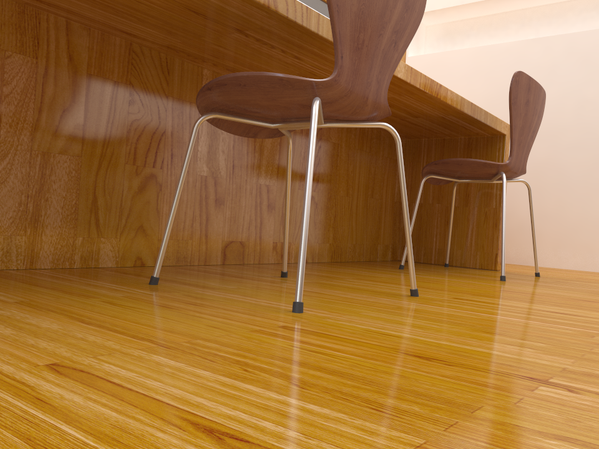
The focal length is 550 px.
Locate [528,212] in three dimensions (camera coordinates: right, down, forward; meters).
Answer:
(1.21, -0.06, 2.94)

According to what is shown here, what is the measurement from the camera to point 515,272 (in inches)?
89.6

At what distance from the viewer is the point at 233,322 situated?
0.74m

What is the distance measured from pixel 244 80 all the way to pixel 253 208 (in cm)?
80

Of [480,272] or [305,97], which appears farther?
[480,272]

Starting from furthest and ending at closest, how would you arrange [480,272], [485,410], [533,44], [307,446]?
[533,44], [480,272], [485,410], [307,446]

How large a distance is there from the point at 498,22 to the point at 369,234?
1.81 meters

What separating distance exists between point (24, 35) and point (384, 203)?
1603 mm

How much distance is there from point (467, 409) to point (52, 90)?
1.12 m

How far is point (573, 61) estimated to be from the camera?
2.83m

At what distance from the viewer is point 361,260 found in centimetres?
229

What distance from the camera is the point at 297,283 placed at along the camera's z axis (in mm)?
865

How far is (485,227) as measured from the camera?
90.7 inches

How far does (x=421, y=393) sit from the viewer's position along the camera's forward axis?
1.54 ft

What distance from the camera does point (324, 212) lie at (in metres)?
2.06

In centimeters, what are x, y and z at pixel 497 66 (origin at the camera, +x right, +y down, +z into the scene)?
(109, -87, 307)

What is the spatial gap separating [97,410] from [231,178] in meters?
1.31

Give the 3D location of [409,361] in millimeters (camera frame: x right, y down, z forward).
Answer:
(116, 145, 585)

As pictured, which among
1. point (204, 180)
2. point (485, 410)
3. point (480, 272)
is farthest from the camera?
point (480, 272)

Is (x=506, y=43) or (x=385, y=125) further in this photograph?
(x=506, y=43)

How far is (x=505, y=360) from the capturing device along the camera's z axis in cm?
62

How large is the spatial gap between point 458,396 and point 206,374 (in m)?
0.22

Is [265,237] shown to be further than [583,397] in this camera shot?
Yes
